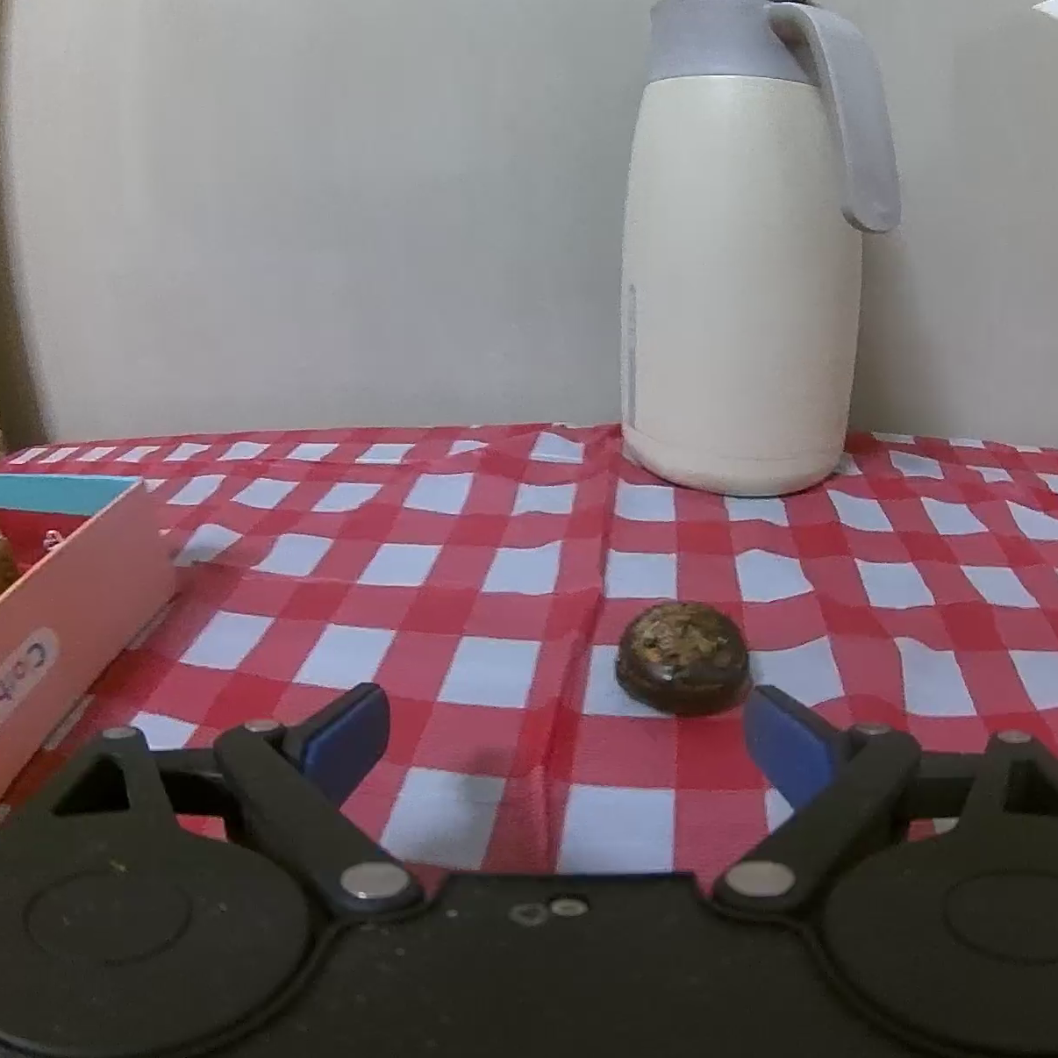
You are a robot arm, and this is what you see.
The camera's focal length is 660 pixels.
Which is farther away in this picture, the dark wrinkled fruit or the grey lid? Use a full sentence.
Between the dark wrinkled fruit and the grey lid, the more distant from the lens is the grey lid.
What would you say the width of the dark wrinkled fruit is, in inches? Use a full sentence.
The dark wrinkled fruit is approximately 1.6 inches in width.
